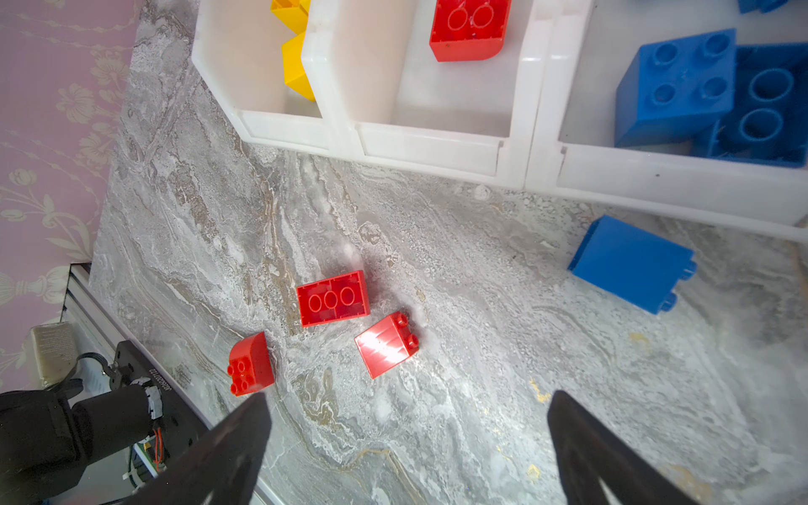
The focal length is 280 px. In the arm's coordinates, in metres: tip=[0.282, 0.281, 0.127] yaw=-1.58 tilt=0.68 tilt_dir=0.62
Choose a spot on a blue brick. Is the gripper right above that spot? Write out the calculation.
Blue brick: at (630, 261)
Going straight down, the gripper lands at: (472, 334)
Error right in the picture: about 0.083 m
Error up in the picture: about 0.046 m
Picture right, in the arm's axes = (cos(yaw), sin(yaw)) = (cos(-1.58), sin(-1.58)) = (-0.009, -1.000)
Picture up, in the arm's axes = (-sin(yaw), cos(yaw)) = (1.000, -0.009)
Move = error right * picture right + error up * picture up = 0.083 * (-0.009, -1.000) + 0.046 * (1.000, -0.009) = (0.045, -0.083) m
Target = tip + move = (0.282, 0.281) + (0.045, -0.083) = (0.327, 0.198) m
Length of the move = sqrt(0.045^2 + (-0.083)^2) = 0.094 m
Lined up (within 0.02 m)? 0.094 >= 0.02, so no
